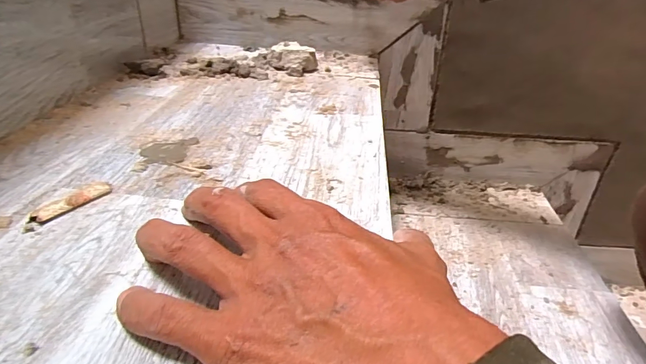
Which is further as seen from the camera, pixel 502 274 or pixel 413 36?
pixel 413 36

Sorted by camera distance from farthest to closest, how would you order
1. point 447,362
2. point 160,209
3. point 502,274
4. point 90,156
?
point 502,274
point 90,156
point 160,209
point 447,362

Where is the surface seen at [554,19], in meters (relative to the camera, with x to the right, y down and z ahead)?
(0.289, -0.203, 0.510)

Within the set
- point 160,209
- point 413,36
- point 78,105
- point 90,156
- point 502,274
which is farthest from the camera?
point 413,36

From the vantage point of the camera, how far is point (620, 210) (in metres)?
0.65

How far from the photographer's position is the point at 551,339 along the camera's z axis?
0.40 m

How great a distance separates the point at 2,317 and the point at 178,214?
0.296 ft

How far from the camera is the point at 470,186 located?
0.63 metres

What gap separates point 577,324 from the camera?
0.41 m

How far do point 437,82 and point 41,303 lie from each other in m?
0.52

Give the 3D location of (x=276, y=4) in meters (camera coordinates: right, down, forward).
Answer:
(-0.061, -0.232, 0.535)

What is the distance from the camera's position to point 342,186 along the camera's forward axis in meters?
0.27

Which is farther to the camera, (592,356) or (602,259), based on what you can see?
(602,259)

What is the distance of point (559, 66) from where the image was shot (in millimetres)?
542

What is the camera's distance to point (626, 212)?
65.0 centimetres

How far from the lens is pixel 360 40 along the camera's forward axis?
0.55 m

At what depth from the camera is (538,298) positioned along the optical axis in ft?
1.45

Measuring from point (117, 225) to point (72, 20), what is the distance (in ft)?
0.77

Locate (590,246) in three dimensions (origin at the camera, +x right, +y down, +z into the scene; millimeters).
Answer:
(455, 110, 695)

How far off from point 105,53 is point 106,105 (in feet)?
0.27

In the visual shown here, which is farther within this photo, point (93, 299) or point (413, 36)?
point (413, 36)

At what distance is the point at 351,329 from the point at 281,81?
0.36 meters

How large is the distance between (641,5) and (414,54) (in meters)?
0.27
